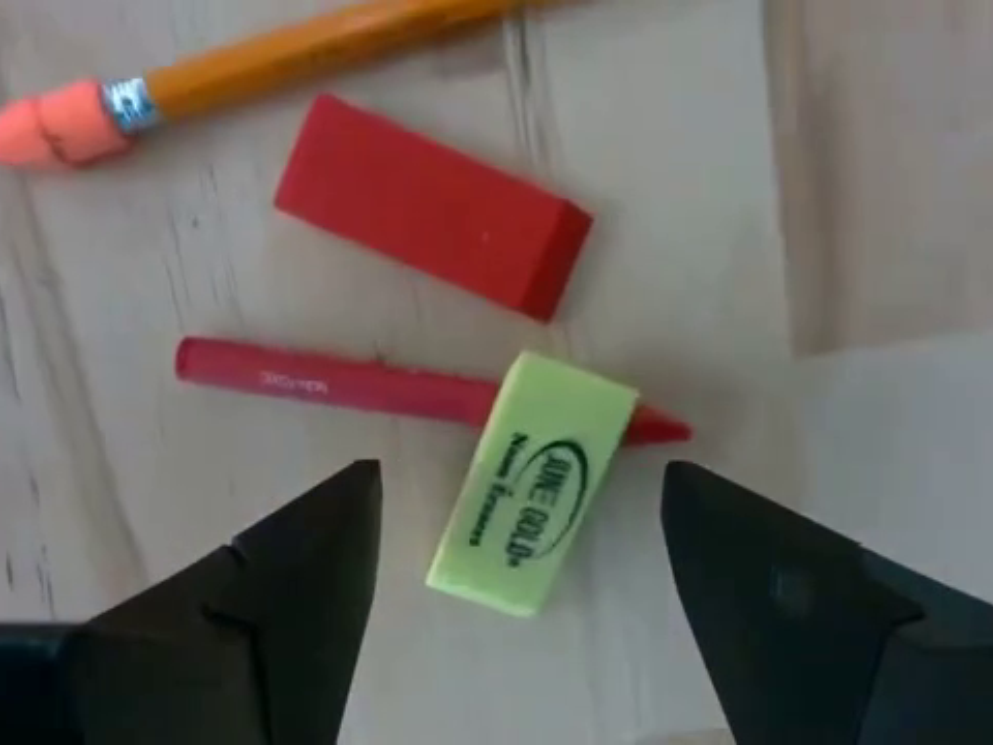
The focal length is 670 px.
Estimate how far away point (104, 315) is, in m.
0.12
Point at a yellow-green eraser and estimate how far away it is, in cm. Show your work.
Position in the image: (530, 481)
Edge pixels: (486, 605), (580, 368)
Size in pixels = √((580 - 486)² + (605 - 368)²) = 255 px
True size ≈ 4.4 cm
Depth = focal length · true size / size in pixels = 670 · 4.4 / 255 = 11.6 cm
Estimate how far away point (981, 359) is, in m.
0.12
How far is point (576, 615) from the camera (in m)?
0.13
